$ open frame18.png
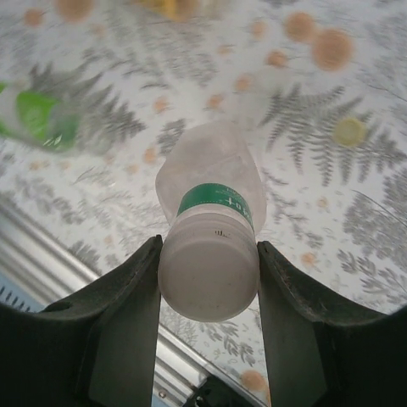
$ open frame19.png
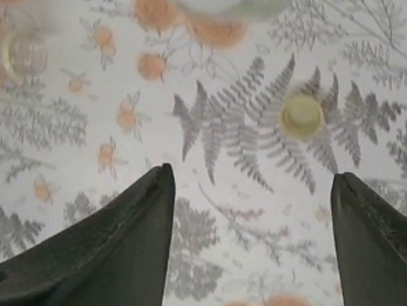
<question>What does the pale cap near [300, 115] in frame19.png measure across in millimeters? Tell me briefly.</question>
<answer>30 millimeters</answer>
